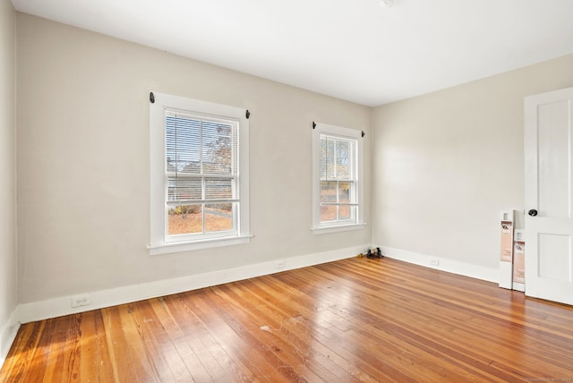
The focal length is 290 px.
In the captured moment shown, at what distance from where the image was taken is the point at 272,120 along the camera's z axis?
412 centimetres

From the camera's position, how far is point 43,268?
2635mm

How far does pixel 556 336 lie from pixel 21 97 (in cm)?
504

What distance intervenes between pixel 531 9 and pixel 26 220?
4.76m

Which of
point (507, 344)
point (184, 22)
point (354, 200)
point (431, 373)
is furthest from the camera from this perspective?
point (354, 200)

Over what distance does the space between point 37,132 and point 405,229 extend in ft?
16.5

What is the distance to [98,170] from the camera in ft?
9.44

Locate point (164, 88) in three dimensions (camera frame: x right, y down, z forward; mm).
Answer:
(-1376, -1165, 3246)

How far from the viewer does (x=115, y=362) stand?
2018mm

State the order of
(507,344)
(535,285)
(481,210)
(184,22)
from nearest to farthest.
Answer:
(507,344) → (184,22) → (535,285) → (481,210)

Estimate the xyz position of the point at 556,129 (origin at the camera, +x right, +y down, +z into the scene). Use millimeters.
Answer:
(3042, -701, 3248)

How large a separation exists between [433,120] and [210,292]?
4.11 m

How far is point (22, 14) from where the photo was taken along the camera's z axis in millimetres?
2562

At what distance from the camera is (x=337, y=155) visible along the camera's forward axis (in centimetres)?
500

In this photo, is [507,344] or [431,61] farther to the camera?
[431,61]

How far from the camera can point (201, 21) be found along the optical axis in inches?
106

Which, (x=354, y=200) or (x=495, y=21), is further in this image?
(x=354, y=200)

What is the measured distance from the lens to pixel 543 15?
2.54 metres

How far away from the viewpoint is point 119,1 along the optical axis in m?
2.40

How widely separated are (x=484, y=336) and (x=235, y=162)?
3.14 metres

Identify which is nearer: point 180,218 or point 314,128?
point 180,218

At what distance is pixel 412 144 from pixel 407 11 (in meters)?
2.68

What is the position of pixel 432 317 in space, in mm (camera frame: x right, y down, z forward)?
(1411, 1213, 2779)
